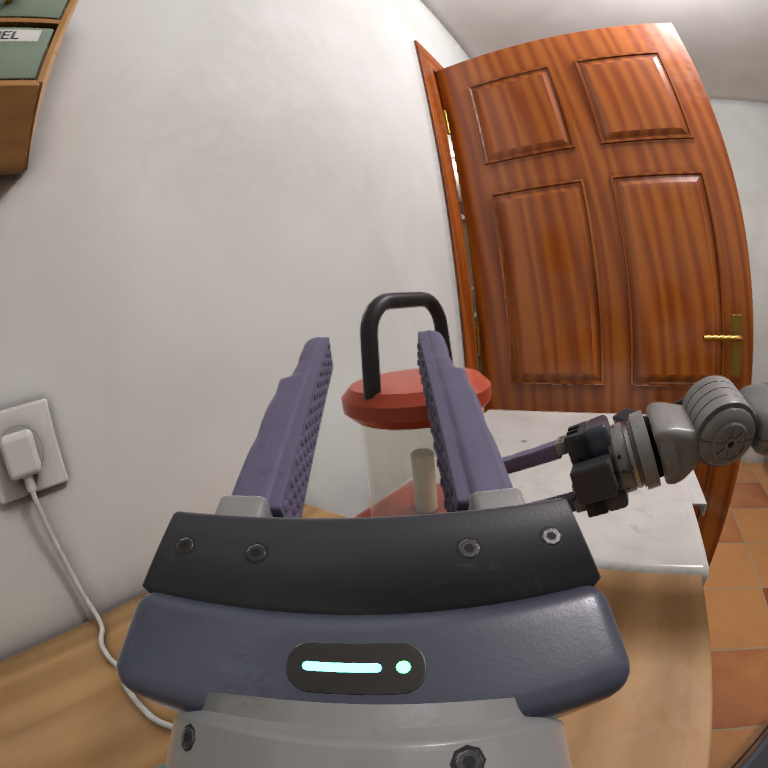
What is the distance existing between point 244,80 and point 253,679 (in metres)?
0.66

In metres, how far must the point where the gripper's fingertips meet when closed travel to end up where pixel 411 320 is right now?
0.64

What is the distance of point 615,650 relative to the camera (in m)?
0.03

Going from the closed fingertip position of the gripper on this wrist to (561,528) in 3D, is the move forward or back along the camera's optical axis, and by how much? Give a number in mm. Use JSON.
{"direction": "back", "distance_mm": 112}

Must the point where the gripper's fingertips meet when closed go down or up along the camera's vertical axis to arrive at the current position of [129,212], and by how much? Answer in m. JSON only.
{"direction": "up", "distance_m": 0.175}

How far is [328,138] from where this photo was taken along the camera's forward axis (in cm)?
55.1

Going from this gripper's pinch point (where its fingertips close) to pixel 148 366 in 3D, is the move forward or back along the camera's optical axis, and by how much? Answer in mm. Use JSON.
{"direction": "forward", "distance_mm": 167}

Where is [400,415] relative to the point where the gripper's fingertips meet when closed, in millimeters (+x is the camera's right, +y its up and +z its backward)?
(13, -32, -16)

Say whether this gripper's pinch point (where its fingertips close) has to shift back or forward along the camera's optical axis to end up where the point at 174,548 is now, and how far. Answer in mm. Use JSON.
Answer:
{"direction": "back", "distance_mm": 113}

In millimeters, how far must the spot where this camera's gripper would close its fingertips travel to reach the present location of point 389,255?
607

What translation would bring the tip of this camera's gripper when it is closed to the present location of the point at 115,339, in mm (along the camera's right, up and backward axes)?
(-278, 31, -133)

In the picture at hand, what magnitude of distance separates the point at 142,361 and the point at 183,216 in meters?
0.18

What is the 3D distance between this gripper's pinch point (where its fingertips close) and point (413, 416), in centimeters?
4.1

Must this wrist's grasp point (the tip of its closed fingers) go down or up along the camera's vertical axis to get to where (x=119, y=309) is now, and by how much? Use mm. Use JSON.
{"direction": "up", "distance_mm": 63}

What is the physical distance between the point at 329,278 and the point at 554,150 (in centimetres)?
81.1

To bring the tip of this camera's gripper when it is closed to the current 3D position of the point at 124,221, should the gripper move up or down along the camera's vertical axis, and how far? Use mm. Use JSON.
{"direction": "up", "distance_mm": 163}

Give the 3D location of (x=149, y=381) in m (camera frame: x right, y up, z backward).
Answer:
(-0.258, 0.003, -0.335)

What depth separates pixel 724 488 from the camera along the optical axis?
692mm

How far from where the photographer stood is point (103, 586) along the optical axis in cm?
26.4

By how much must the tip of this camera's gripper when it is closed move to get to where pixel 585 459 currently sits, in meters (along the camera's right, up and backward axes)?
(0.177, -0.081, -0.101)
